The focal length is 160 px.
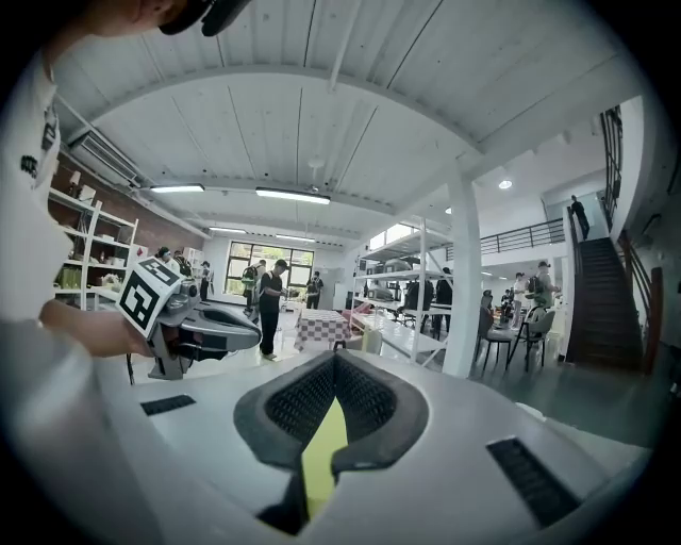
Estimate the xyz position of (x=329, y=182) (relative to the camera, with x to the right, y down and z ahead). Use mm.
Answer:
(-176, -1473, 2498)

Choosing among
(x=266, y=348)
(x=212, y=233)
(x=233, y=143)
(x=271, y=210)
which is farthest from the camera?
(x=212, y=233)

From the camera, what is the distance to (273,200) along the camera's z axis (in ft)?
10.406

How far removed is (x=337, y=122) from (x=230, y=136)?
53.87 inches

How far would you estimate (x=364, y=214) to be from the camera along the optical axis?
11.609 ft

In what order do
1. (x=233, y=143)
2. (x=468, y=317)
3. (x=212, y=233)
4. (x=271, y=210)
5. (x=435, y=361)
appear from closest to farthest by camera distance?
(x=468, y=317)
(x=233, y=143)
(x=435, y=361)
(x=271, y=210)
(x=212, y=233)

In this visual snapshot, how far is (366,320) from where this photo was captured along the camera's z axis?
2804 mm

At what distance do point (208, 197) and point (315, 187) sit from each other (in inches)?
113.01

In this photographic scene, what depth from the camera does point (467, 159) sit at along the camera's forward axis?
1.372 metres

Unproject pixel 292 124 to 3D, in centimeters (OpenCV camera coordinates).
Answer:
(-52.4, -160.9, 136.8)

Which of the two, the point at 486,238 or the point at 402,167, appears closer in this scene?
the point at 402,167

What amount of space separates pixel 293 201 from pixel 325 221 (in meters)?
1.184

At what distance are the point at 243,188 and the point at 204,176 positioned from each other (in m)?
0.859

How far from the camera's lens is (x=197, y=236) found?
187.19 inches

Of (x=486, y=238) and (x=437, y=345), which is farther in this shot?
(x=486, y=238)

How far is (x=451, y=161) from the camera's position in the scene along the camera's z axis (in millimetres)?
1588

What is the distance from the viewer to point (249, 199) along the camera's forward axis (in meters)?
3.132

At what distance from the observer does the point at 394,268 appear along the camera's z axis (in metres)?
2.297

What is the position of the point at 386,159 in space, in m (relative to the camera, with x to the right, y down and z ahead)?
(0.614, -1.459, 1.822)

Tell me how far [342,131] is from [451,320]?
241.6cm

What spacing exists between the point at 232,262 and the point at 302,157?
185.11 inches

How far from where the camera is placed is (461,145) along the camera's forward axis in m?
1.178
